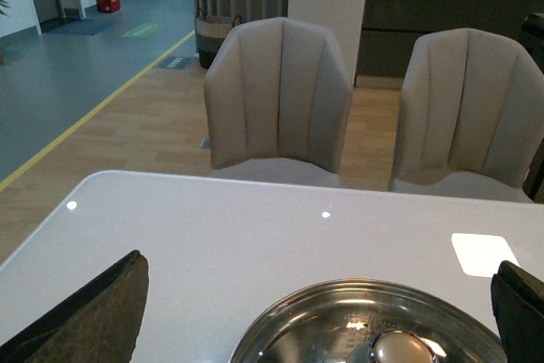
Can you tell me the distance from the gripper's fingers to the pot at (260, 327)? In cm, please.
26.8 centimetres away.
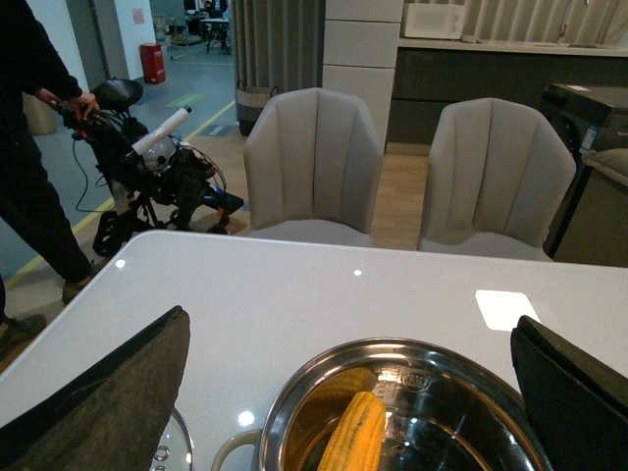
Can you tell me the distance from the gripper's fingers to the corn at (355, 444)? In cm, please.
27.9 centimetres away.
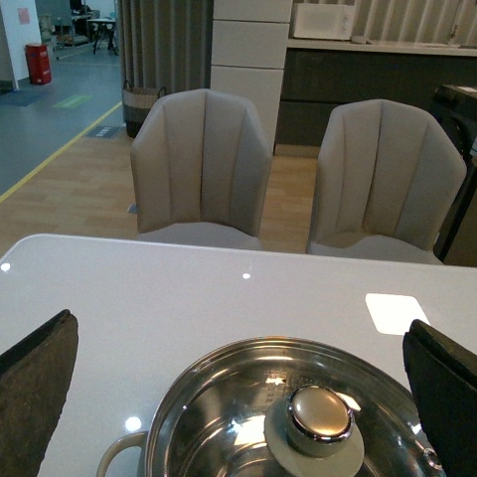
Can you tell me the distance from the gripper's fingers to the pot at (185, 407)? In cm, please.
26.5 centimetres away.
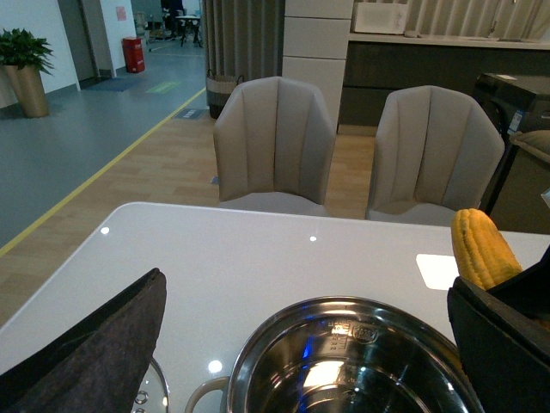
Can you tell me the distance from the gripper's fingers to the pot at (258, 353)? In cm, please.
25.9 centimetres away.
